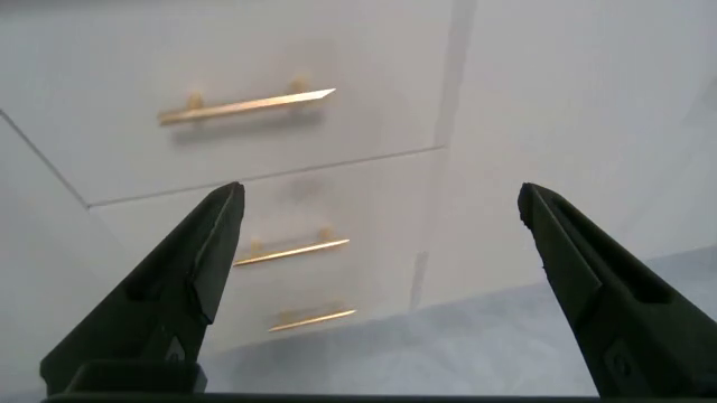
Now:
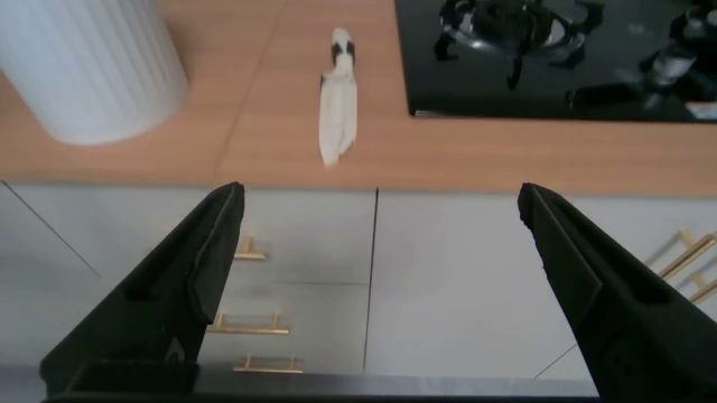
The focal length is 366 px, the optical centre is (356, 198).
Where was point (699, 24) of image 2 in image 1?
out of view
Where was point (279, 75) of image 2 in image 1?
out of view
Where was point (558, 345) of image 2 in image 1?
[615, 231]
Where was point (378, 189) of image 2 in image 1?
out of view
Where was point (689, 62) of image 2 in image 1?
out of view
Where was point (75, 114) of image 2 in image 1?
out of view
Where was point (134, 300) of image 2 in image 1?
on the gripper
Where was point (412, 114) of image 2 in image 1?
out of view
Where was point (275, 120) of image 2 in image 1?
out of view
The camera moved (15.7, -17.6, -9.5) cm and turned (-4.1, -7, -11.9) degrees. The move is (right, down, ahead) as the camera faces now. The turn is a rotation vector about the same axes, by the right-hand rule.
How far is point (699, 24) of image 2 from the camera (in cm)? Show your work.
Match in image 1: out of view, so can't triangulate
Depth ~ 59.0 cm
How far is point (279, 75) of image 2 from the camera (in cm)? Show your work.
Match in image 1: out of view, so can't triangulate
Depth ~ 47.8 cm
